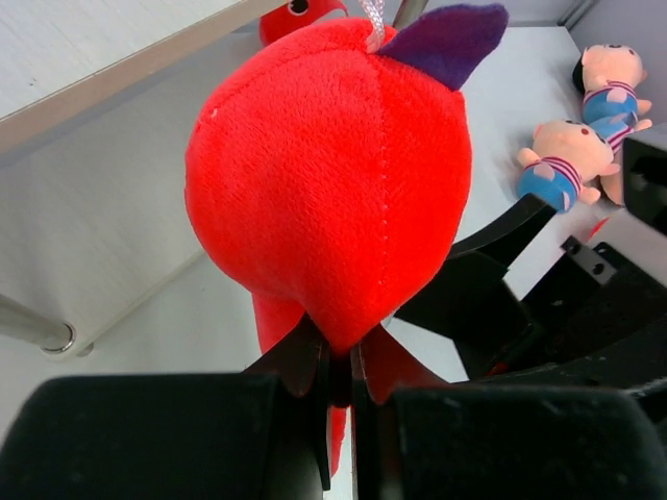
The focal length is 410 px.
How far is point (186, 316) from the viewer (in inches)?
18.65

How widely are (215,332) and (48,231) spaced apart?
7.89 inches

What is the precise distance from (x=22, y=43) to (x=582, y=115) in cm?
86.4

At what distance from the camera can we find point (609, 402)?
0.033 m

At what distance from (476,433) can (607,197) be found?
2.738 ft

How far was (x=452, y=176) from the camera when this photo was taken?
100mm

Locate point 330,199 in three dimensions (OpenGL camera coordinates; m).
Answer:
(-0.002, 0.012, -0.092)

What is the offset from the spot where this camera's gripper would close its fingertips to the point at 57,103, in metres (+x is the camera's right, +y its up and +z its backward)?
(-0.116, 0.080, -0.016)

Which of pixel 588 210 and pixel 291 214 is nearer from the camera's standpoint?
pixel 291 214

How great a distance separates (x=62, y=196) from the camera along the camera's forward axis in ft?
1.387

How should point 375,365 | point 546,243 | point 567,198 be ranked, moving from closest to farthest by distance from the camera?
point 375,365 < point 567,198 < point 546,243

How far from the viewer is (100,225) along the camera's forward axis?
1.384 feet

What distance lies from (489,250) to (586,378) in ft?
0.310

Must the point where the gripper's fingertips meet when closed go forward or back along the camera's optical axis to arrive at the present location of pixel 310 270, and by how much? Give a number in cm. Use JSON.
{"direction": "back", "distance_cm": 5.3}

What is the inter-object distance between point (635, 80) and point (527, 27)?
0.241 m

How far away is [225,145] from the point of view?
0.106m

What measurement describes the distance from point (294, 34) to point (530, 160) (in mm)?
616

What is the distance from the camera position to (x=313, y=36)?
0.352 feet

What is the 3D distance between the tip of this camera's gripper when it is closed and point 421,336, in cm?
41.5

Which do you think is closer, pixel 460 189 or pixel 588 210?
pixel 460 189

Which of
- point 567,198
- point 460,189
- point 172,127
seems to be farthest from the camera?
point 567,198

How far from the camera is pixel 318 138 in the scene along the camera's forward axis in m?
0.094

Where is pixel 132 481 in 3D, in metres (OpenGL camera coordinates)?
(-0.015, -0.017, -0.029)

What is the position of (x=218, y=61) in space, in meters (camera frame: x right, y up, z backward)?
(-0.160, 0.251, -0.537)

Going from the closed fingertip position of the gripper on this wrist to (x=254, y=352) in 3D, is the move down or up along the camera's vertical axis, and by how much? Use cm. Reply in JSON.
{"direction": "down", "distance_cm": 10.1}

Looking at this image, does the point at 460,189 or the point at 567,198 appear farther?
the point at 567,198

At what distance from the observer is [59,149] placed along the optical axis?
1.443 ft
